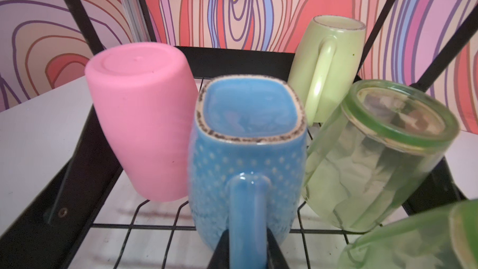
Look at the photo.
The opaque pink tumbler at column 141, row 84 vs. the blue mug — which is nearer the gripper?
The answer is the blue mug.
